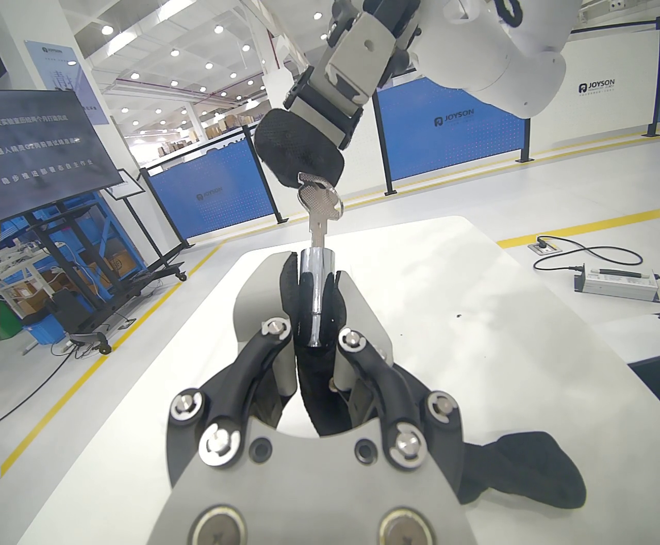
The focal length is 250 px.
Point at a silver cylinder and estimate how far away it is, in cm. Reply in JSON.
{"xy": [317, 261], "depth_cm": 12.5}
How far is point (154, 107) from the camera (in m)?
4.023
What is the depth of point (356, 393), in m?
0.084
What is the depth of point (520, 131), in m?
2.364
